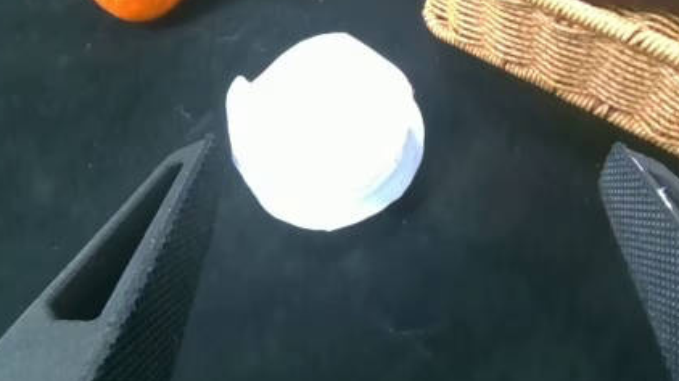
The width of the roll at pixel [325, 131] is 9.9cm.
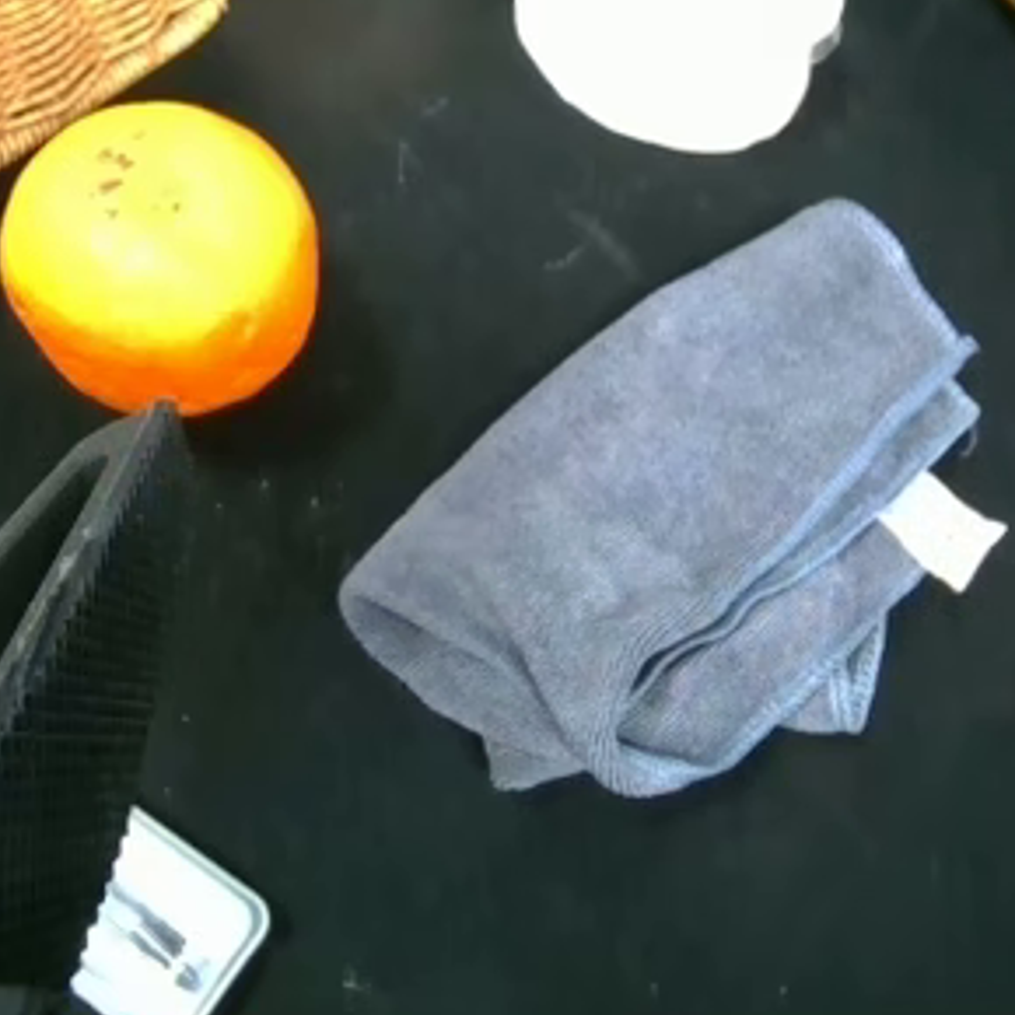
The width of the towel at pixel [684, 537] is 12.0cm.
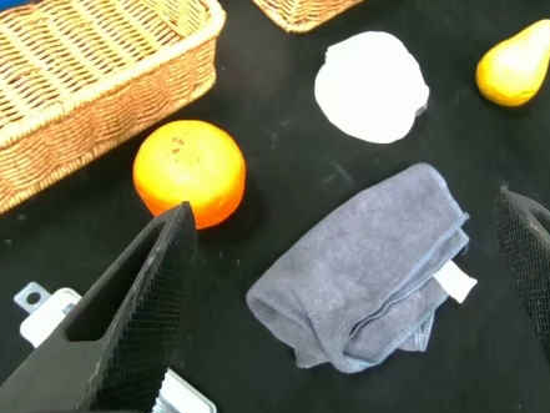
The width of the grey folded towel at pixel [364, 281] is 11.9cm.
